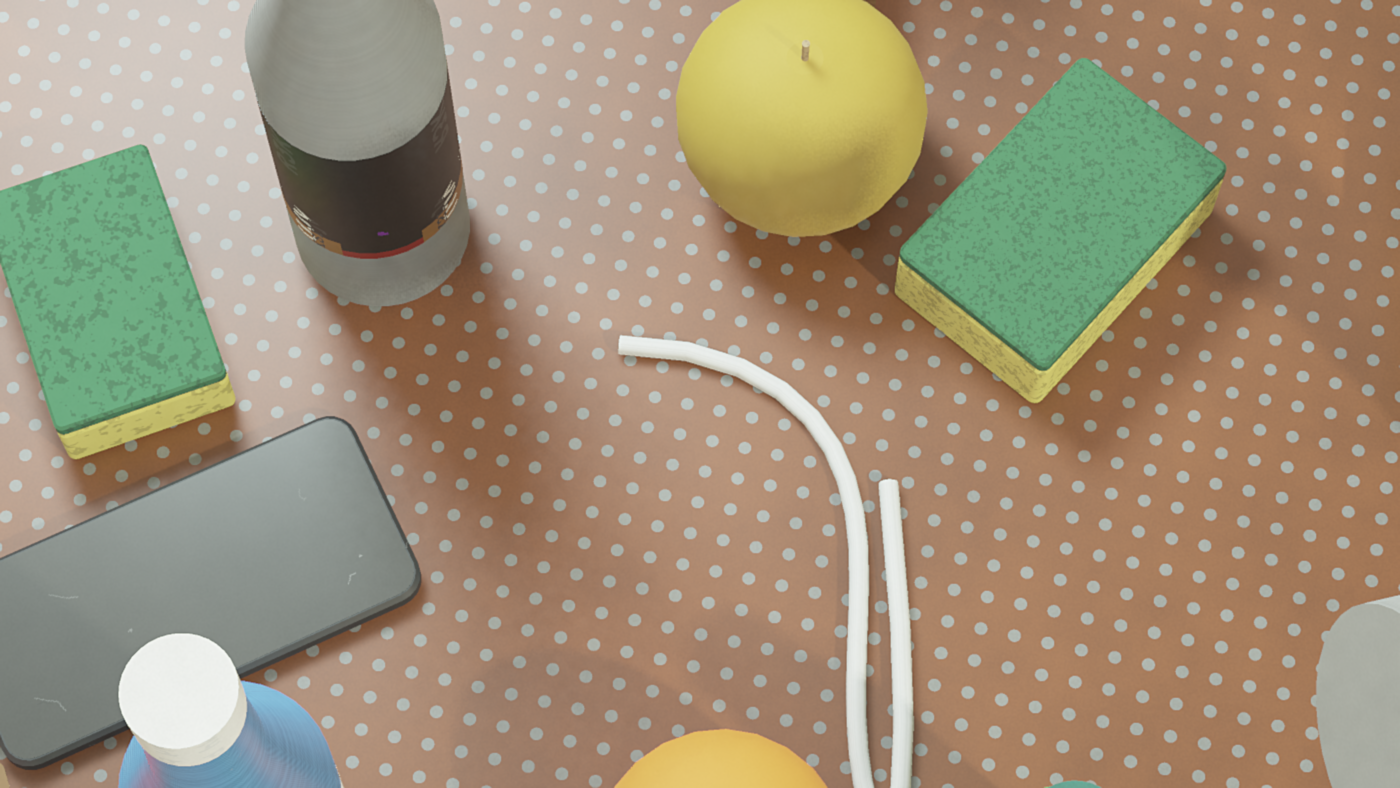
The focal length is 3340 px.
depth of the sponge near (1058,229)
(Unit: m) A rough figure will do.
1.10
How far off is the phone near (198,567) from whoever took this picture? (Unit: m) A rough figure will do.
1.09
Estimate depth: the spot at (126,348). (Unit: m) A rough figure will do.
1.09
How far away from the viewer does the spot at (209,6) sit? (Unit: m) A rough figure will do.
1.17
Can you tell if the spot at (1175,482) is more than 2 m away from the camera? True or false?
False
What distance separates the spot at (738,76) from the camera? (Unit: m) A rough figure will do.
1.08
